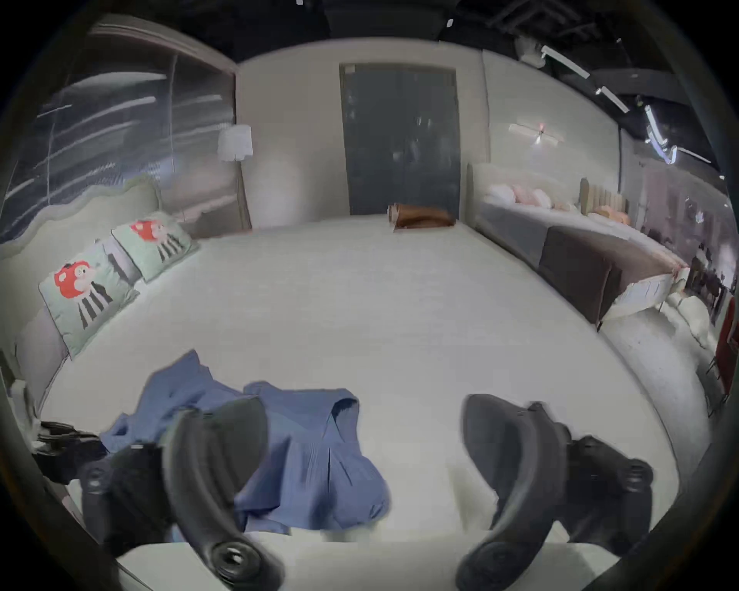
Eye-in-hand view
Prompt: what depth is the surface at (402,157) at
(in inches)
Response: Roughly 91.2 in.

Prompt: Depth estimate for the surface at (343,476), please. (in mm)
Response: The depth is 142 mm.

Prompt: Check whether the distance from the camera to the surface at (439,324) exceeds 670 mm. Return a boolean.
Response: false

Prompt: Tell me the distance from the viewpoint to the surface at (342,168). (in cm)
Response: Its depth is about 235.7 cm.

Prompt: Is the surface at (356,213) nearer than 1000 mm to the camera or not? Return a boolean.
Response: false

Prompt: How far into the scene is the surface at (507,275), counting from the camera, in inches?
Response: Somewhere near 19.7 in.

